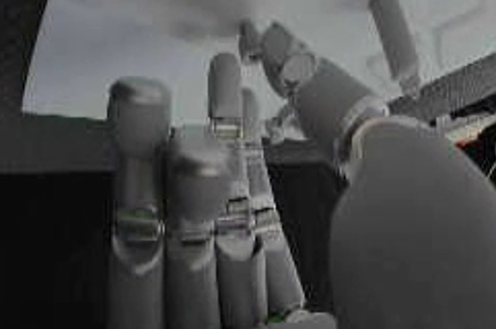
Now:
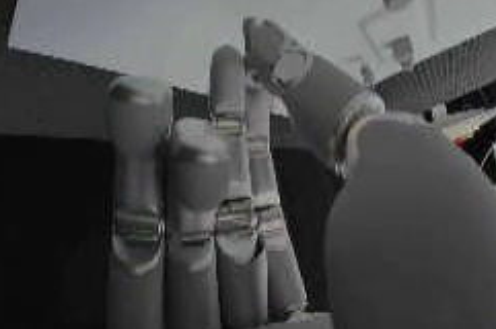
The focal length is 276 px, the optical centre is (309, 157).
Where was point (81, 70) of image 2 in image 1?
[90, 118]
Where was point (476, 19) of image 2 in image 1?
[481, 46]
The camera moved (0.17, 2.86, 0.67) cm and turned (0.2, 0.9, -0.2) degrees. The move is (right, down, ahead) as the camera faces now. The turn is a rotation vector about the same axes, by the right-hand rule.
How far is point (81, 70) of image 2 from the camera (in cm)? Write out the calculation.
Match in image 1: (90, 118)
Lens distortion: too large to triangulate
Estimated depth ≈ 16.5 cm
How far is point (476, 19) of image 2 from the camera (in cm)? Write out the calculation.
Match in image 1: (481, 46)
Lens distortion: too large to triangulate
Estimated depth ≈ 28.5 cm
